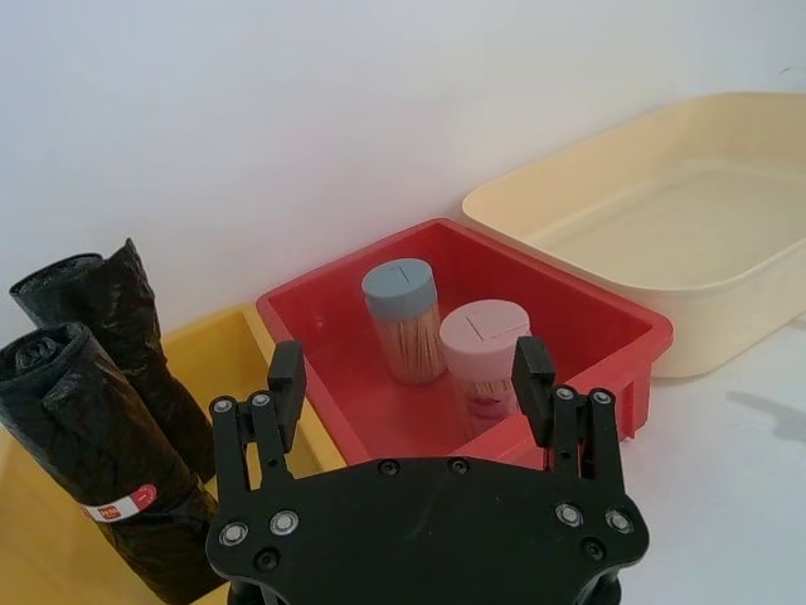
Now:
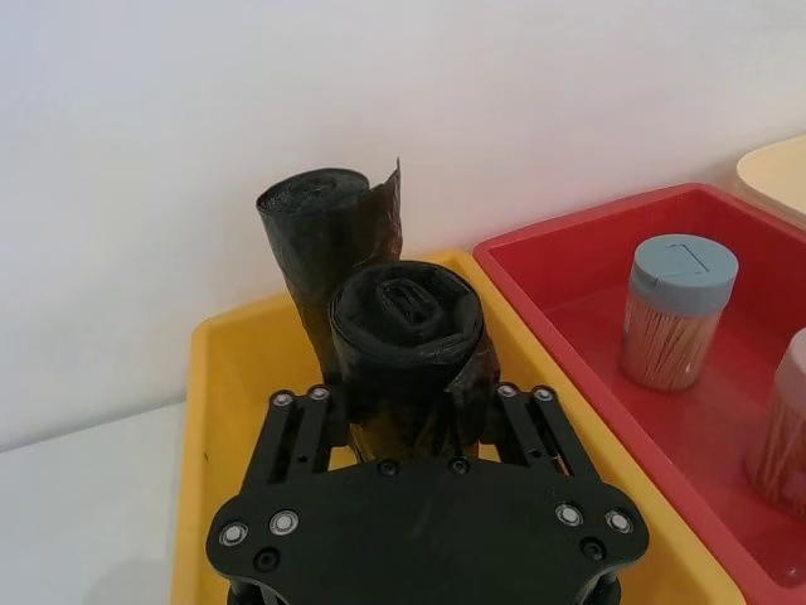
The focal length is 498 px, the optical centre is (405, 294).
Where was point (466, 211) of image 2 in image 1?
[246, 271]
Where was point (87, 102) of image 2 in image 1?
out of view
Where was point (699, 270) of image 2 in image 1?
[402, 282]
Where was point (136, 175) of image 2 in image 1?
out of view
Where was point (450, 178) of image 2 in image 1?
[223, 247]
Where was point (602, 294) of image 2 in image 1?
hidden
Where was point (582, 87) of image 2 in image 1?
[321, 158]
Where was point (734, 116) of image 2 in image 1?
[461, 161]
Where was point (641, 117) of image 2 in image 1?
[381, 174]
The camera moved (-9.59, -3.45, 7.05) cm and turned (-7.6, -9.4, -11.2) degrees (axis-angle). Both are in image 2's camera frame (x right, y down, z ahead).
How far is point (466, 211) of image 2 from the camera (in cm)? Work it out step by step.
In image 1: (246, 271)
Lens distortion: small
Corrected for the turn = (246, 271) rotated by (7.6, 9.4, 11.2) degrees = (343, 184)
Shift in x = 343 − 466 = -123 px
Pixels from centre = 343 − 405 = -62 px
Depth = (focal length × move right − pixels from centre × move ahead) / shift = (498 × (-9.59) − (-62) × 7.05) / (-123) = (-4775.82 − (-437.1)) / (-123) = -4338.72 / (-123) = 35.3 cm
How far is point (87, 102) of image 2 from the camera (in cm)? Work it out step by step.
In image 1: out of view, so can't triangulate
Depth by eye ≈ 25.4 cm
